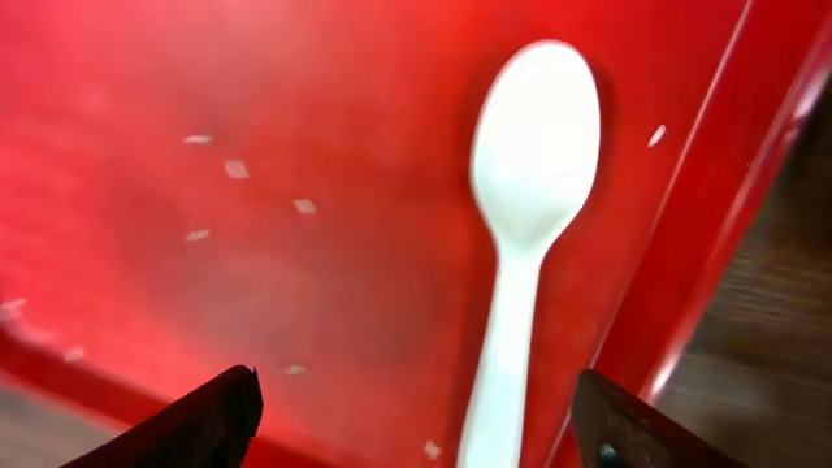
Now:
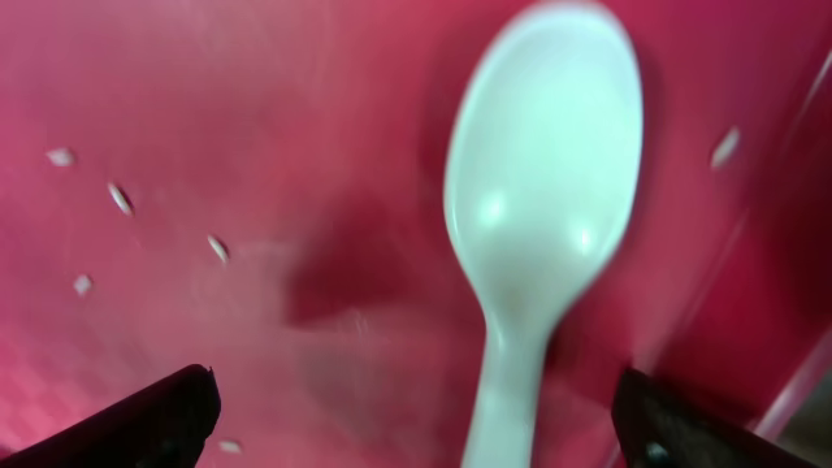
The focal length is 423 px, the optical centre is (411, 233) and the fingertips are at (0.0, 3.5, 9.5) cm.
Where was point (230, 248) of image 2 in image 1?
[318, 202]
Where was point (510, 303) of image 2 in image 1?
[514, 238]
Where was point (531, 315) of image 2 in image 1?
[528, 247]
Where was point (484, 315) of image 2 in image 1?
[496, 249]
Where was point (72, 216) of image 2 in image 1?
[200, 183]
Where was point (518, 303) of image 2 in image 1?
[519, 238]
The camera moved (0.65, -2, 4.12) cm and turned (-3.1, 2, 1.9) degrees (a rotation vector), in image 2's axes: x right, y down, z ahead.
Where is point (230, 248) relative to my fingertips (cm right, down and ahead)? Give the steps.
Same point in image 1: (318, 202)
Lens distortion: small
With the camera's turn undone = (318, 202) rotated by (3.1, -2, -1.9) degrees = (300, 182)
Disparity in x = 300 − 230 = 70 px
Pixels from centre = 300 − 411 = -111 px
Depth = (focal length × move right − pixels from centre × move ahead) / disparity = (423 × 0.65 − (-111) × 4.12) / 70 = (274.95 − (-457.32)) / 70 = 732.27 / 70 = 10.5 cm
Right of the camera = (x − centre x) × depth / focal length = (230 − 411) × 10.5 / 423 = -4.5 cm
Down from the camera = (y − centre y) × depth / focal length = (248 − 233) × 10.5 / 423 = 0.4 cm
Offset = (right, down, depth) − fingertips = (-4.5, 0.4, 10.5) − (0.0, 3.5, 9.5) = (-4.5, -3.1, 1.0) cm
Between the fingers? no
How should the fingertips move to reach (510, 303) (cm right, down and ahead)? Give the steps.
Same point in image 1: (514, 238)
Lens distortion: small
With the camera's turn undone = (514, 238) rotated by (3.1, -2, -1.9) degrees = (498, 212)
Disparity in y = 212 − 303 = -91 px
Pixels from centre = 212 − 233 = -21 px
Depth = (focal length × move down − pixels from centre × move ahead) / disparity = (423 × (-2) − (-21) × 4.12) / (-91) = (-846 − (-86.52)) / (-91) = -759.48 / (-91) = 8.3 cm
Right of the camera = (x − centre x) × depth / focal length = (510 − 411) × 8.3 / 423 = 1.9 cm
Down from the camera = (y − centre y) × depth / focal length = (303 − 233) × 8.3 / 423 = 1.4 cm
Offset = (right, down, depth) − fingertips = (1.9, 1.4, 8.3) − (0.0, 3.5, 9.5) = (1.9, -2.1, -1.2) cm
Between the fingers? no
